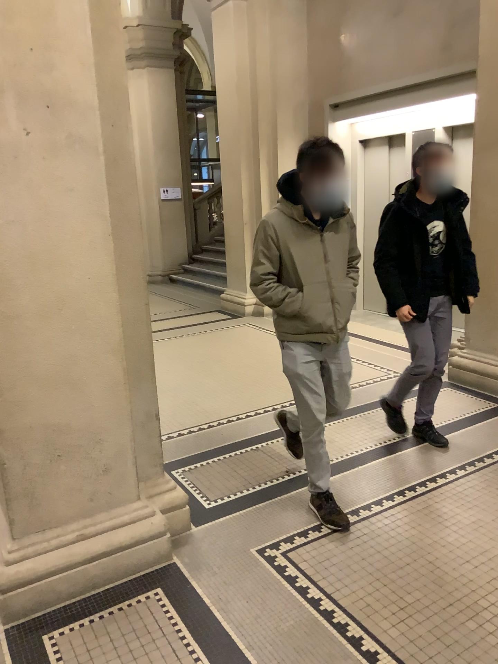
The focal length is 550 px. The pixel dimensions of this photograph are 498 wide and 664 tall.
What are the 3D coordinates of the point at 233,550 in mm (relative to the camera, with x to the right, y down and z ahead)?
(-67, 1037, 2535)

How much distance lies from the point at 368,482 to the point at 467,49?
134 inches

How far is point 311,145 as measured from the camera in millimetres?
2492

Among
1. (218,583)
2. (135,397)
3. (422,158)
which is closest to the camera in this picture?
(218,583)

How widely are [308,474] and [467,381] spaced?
226 cm

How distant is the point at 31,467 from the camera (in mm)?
2213

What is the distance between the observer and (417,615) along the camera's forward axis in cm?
210

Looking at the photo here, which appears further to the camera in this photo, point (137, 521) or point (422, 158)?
point (422, 158)

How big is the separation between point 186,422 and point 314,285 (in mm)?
1846

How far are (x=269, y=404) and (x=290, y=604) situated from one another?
2.22m

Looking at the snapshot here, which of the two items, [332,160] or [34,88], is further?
[332,160]

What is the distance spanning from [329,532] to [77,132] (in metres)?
2.06

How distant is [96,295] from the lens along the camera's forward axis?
2240mm

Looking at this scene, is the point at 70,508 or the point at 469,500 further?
the point at 469,500

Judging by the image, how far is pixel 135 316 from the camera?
2459mm

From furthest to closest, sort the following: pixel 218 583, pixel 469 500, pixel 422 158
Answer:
1. pixel 422 158
2. pixel 469 500
3. pixel 218 583

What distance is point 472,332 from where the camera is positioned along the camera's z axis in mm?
4414

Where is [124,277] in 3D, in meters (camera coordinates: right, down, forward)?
(-0.53, -0.20, 2.36)

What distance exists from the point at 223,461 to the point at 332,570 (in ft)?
3.87

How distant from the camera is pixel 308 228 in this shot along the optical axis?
2.55 meters

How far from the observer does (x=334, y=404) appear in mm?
2854

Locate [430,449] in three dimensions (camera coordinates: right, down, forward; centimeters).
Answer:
(114, 77, 343)

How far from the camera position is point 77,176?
211 cm
